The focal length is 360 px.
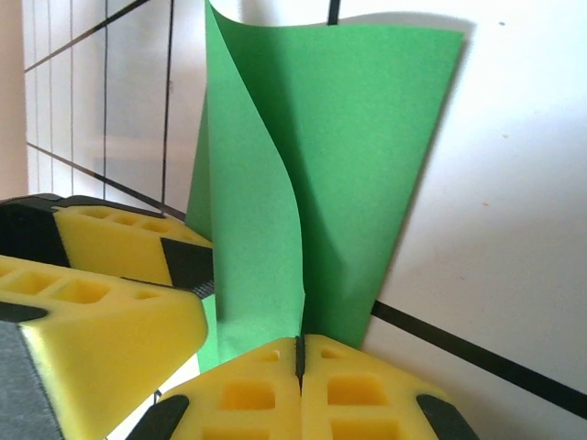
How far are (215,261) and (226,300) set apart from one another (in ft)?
0.043

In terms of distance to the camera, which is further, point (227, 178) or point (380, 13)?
point (227, 178)

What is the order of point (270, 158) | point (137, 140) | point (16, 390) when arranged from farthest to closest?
point (137, 140)
point (270, 158)
point (16, 390)

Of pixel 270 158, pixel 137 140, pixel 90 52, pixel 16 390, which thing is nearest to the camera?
pixel 16 390

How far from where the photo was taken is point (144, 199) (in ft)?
0.635

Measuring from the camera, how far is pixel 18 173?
563 millimetres

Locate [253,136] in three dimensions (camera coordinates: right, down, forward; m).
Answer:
(-0.011, -0.025, 0.103)

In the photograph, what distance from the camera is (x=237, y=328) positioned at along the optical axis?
11.8 cm

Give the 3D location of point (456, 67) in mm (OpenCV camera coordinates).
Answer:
(31, -30, 69)

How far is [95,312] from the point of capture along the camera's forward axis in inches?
3.17

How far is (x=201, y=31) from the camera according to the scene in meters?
0.140

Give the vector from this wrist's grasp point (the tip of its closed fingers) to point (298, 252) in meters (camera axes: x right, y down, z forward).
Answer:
(-0.001, -0.027, 0.005)

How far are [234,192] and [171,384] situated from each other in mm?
123

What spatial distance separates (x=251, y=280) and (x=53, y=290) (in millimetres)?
51

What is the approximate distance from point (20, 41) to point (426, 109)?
67.3 centimetres

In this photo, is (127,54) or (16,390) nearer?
(16,390)

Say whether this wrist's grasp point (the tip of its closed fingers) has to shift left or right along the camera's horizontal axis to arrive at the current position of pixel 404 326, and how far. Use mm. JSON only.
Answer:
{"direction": "right", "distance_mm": 23}

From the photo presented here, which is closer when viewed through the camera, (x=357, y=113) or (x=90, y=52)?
(x=357, y=113)

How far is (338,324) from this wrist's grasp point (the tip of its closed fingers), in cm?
1.3

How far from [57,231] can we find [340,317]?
0.106m

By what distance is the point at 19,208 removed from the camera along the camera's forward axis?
128 mm

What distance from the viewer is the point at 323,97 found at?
92mm

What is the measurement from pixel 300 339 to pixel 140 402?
4.2cm

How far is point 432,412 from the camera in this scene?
2.29 inches

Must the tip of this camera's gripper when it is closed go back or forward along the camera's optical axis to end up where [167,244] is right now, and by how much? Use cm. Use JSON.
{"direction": "forward", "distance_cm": 3.6}

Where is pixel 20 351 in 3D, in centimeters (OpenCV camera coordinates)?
(-5.5, 2.6, 7.2)

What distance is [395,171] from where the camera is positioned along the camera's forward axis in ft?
0.261
